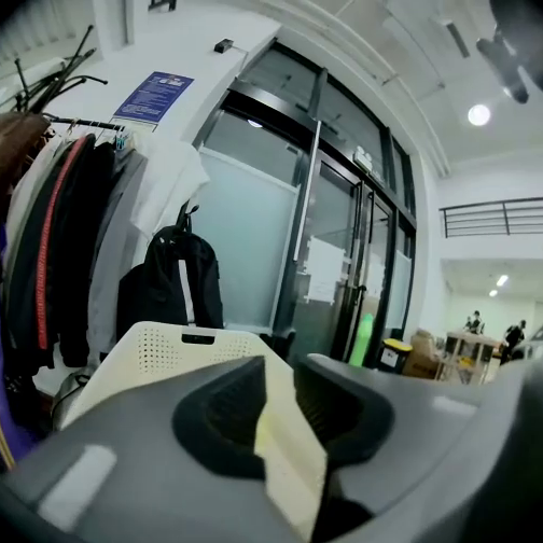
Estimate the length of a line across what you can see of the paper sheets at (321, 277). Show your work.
Physical size ≈ 55.2 cm
Endpoints: (318, 300), (326, 243)
Size in pixels = sqrt((326 - 318)^2 + (300 - 243)^2) = 58 px
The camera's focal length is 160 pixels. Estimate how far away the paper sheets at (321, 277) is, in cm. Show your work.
Distance = focal length * physical size / size in pixels = 160 * 55.2 / 58 = 152.3 cm
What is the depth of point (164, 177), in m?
0.478
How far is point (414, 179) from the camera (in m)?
2.585
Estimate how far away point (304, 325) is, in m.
1.420
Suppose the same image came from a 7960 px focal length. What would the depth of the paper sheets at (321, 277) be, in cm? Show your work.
Distance = focal length * physical size / size in pixels = 7960 * 55.2 / 58 = 7575.7 cm
